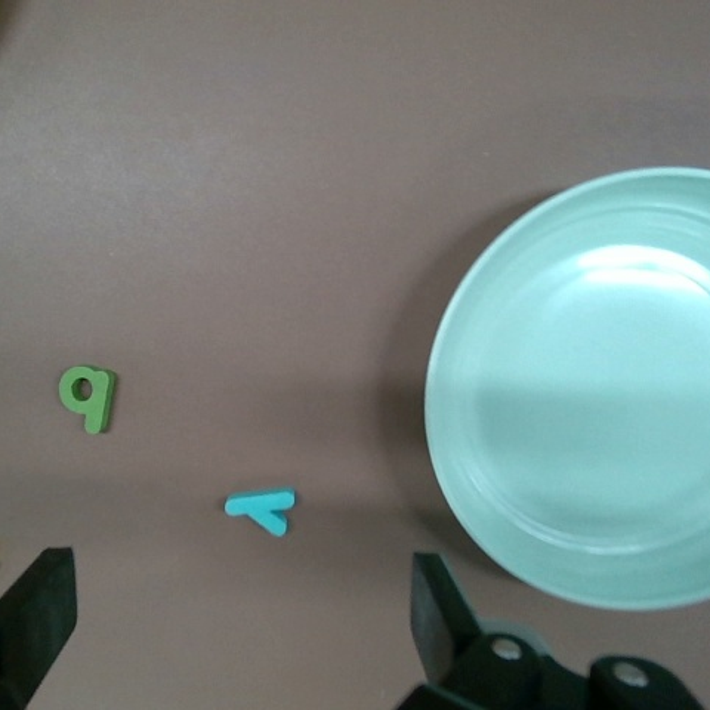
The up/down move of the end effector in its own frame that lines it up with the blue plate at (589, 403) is 0.025 metres up.
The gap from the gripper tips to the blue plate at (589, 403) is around 0.195 metres.
